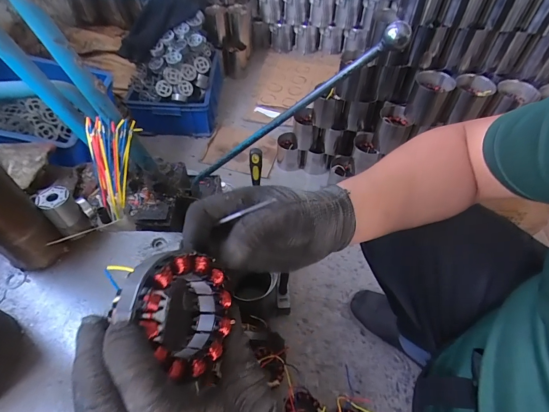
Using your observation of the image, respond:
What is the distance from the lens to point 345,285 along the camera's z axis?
89.5 cm

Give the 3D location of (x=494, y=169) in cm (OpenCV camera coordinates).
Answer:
(24.1, -3.9, 36.5)

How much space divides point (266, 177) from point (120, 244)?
746 millimetres

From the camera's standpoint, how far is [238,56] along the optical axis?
4.928ft

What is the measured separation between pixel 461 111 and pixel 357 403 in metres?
0.74

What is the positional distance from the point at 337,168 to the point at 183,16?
0.74 metres

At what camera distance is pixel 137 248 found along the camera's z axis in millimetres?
454

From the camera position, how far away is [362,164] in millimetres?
940

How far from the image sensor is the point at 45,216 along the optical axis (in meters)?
0.43

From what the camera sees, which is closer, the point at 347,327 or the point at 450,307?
the point at 450,307

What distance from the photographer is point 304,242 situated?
28.8 cm

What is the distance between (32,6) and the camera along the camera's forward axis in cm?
36.6

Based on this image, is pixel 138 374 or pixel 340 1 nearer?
pixel 138 374

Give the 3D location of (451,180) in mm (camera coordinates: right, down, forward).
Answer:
(214, -31, 403)

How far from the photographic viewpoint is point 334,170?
3.486 ft

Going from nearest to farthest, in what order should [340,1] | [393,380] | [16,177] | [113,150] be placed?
[113,150] → [16,177] → [393,380] → [340,1]

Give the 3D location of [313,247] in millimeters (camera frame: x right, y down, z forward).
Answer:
(36, 38, 304)

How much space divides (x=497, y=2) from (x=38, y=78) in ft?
3.00

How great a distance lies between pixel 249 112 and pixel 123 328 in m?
1.25

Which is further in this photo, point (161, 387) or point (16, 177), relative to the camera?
point (16, 177)

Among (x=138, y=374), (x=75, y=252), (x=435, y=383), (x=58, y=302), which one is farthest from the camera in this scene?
(x=75, y=252)

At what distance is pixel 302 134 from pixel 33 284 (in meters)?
0.81

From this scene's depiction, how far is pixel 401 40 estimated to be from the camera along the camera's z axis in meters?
0.36
